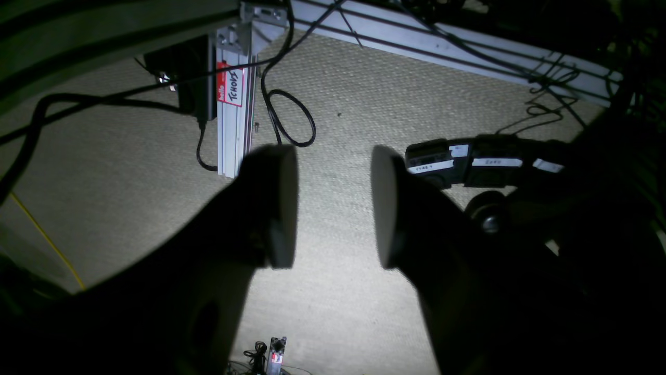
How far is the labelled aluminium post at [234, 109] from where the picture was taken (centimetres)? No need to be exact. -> 60 cm
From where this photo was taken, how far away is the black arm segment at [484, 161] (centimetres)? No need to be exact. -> 63 cm
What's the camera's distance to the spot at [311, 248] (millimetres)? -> 912 mm
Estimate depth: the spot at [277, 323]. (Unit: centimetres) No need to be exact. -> 120 cm
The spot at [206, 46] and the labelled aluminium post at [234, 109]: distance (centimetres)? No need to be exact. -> 13 cm
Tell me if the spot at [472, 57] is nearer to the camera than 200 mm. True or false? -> False
